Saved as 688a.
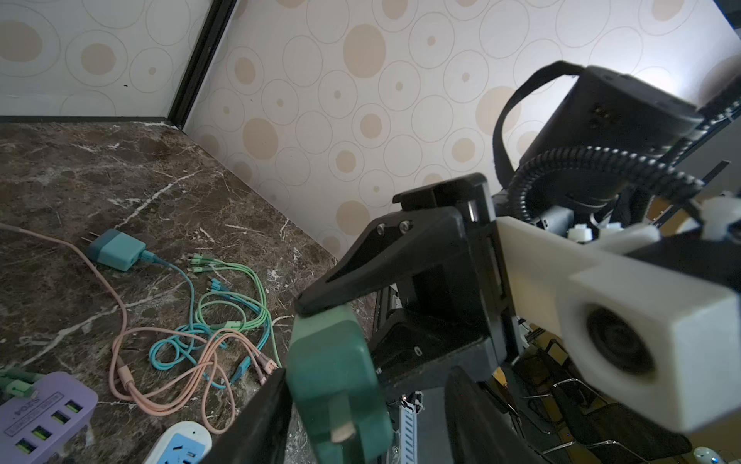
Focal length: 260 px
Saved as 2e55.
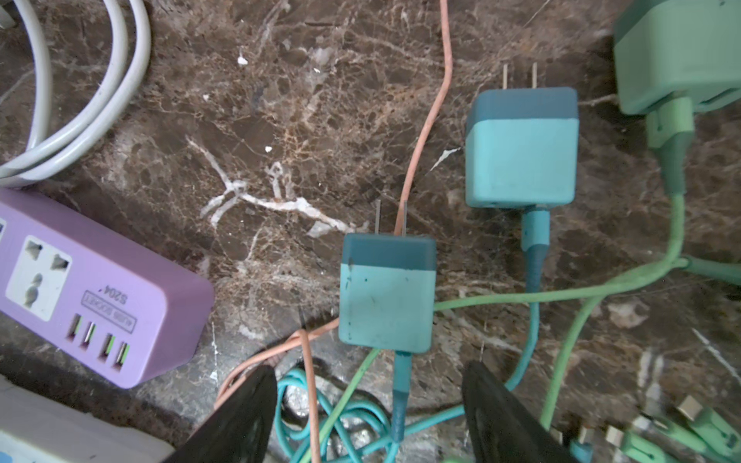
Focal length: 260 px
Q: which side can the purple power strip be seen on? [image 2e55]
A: left
